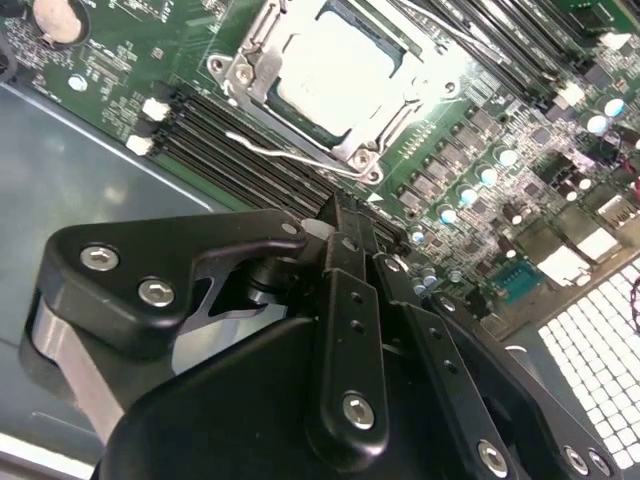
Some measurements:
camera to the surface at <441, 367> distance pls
8.1 centimeters.
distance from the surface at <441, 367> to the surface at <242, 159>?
15.6 centimeters.
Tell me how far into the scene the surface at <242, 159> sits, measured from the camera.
20.6 centimeters.
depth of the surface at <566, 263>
20.0 centimeters.
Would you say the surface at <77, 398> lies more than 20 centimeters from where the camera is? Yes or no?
No.
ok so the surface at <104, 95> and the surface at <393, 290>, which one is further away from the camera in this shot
The surface at <104, 95>.
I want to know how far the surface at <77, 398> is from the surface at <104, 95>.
17.1 centimeters.
